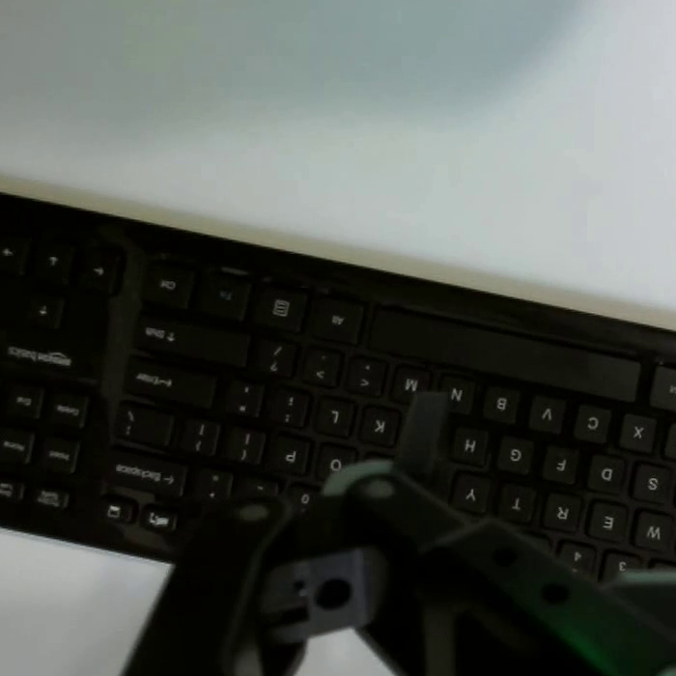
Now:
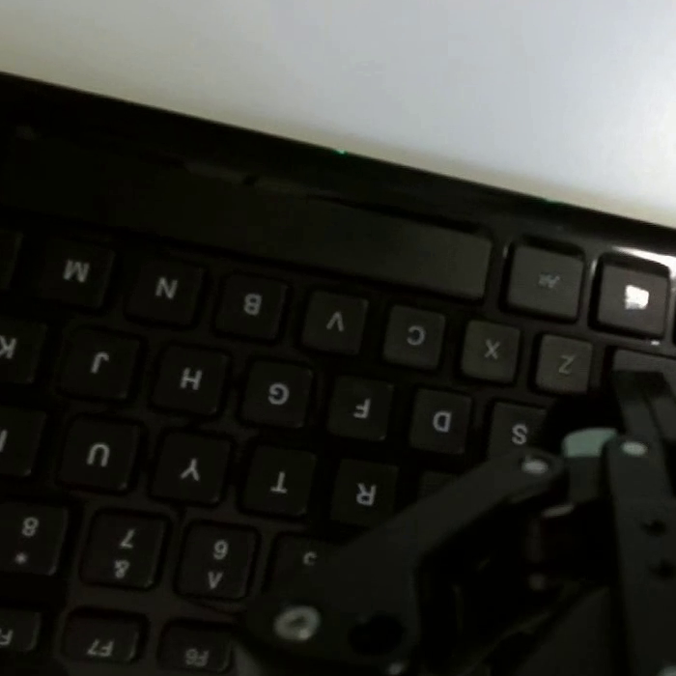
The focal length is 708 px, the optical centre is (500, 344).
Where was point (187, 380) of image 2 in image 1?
[468, 446]
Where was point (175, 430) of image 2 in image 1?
[462, 472]
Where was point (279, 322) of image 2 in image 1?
[516, 414]
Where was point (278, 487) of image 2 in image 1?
[516, 506]
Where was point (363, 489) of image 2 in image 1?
[561, 510]
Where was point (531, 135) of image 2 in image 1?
[672, 281]
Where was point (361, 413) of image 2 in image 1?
[561, 467]
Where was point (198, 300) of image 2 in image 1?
[473, 401]
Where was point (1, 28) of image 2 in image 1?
[360, 233]
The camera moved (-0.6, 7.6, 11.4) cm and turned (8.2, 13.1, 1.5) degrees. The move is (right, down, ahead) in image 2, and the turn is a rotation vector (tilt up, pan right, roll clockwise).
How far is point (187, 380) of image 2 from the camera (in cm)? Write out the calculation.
In image 1: (468, 446)
Lens distortion: small
Corrected for the turn = (468, 446) rotated by (-8.2, -13.1, -1.5) degrees = (301, 562)
Disparity in y = 562 − 380 = 182 px
Pixels from centre = 562 − 344 = 218 px
Depth = (focal length × move down − pixels from centre × move ahead) / disparity = (708 × 7.6 − 218 × 11.4) / 182 = (5380.8 − 2485.2) / 182 = 2895.6 / 182 = 15.9 cm
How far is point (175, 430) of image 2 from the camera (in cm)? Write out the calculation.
In image 1: (462, 472)
Lens distortion: small
Corrected for the turn = (462, 472) rotated by (-8.2, -13.1, -1.5) degrees = (295, 591)
Disparity in y = 591 − 430 = 161 px
Pixels from centre = 591 − 344 = 247 px
Depth = (focal length × move down − pixels from centre × move ahead) / disparity = (708 × 7.6 − 247 × 11.4) / 161 = (5380.8 − 2815.8) / 161 = 2565 / 161 = 15.9 cm
